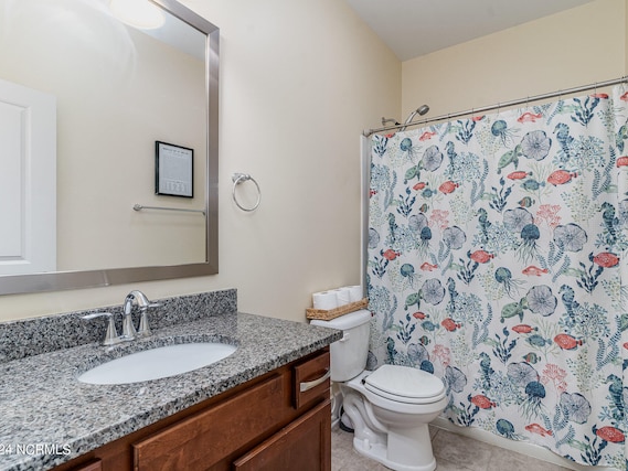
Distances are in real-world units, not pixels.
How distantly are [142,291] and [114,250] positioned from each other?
0.55ft

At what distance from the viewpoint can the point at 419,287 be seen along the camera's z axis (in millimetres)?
2168

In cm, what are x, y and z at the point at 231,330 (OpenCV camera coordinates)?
(-28, 32, 119)

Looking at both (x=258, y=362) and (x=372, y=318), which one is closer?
(x=258, y=362)

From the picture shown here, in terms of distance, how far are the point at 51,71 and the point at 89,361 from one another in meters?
0.82

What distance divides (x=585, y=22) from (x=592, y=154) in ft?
3.88

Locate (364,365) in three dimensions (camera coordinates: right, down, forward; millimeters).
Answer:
(302, 771, 2078)

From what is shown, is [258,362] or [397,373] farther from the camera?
[397,373]

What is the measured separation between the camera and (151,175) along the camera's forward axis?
1275mm

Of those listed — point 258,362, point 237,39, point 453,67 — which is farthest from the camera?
point 453,67

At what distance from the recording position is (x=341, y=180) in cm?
222

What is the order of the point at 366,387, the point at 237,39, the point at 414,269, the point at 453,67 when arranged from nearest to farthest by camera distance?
the point at 237,39 < the point at 366,387 < the point at 414,269 < the point at 453,67

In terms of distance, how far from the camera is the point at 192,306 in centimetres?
132

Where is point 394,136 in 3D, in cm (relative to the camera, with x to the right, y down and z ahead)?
(53, -65, 228)

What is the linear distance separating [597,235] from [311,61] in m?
1.70

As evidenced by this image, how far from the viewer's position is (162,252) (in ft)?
4.23

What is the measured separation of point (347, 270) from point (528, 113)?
52.6 inches

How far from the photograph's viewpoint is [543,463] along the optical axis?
1.78 meters

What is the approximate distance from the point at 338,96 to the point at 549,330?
1.75 meters

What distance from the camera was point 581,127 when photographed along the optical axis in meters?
1.69

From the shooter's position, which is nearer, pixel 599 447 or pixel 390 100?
pixel 599 447

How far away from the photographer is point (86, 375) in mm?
901

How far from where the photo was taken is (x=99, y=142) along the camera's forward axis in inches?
44.9
